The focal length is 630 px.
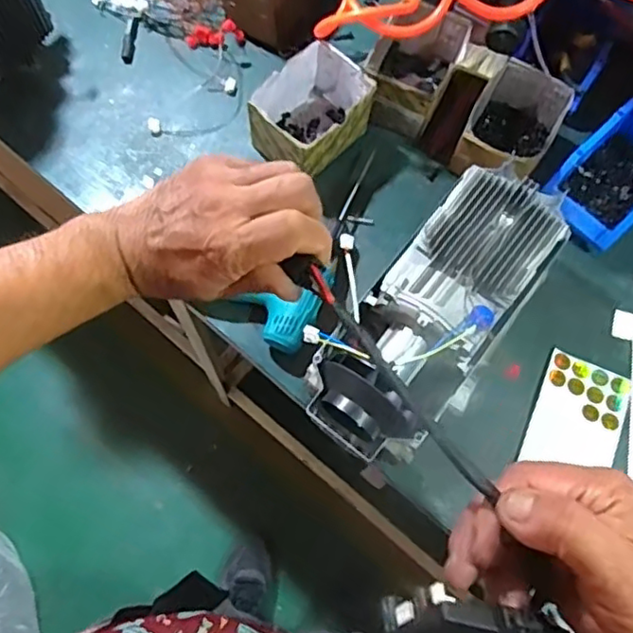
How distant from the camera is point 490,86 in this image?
0.847m

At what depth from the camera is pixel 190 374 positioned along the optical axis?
145.9 cm

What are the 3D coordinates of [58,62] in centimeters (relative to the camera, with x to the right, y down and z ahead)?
(-40.1, -39.4, 96.8)

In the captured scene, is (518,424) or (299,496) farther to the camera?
(299,496)

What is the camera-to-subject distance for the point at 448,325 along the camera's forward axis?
24.81 inches

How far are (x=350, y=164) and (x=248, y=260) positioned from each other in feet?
1.891

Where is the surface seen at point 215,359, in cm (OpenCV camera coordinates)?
(-22.4, 9.4, 139.2)

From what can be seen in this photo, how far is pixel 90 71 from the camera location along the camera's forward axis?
956 mm

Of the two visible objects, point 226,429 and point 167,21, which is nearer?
point 167,21

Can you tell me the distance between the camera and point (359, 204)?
0.871 meters

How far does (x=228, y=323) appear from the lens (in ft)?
2.664

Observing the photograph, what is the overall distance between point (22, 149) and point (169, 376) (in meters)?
0.638

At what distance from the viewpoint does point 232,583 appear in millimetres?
1307

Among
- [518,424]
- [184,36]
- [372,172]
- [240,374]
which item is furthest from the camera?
[240,374]

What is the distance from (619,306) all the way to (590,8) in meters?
0.423

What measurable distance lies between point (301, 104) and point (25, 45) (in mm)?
411

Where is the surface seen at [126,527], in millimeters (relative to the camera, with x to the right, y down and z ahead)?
(-419, 464, 1387)

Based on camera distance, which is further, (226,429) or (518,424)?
(226,429)

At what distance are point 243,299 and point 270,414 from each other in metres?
0.679

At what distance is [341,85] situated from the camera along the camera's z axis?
90.3 centimetres

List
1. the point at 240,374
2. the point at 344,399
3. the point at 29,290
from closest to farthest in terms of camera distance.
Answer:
the point at 29,290, the point at 344,399, the point at 240,374

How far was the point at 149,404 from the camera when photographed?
147.5 centimetres

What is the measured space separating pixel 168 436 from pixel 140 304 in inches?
12.87
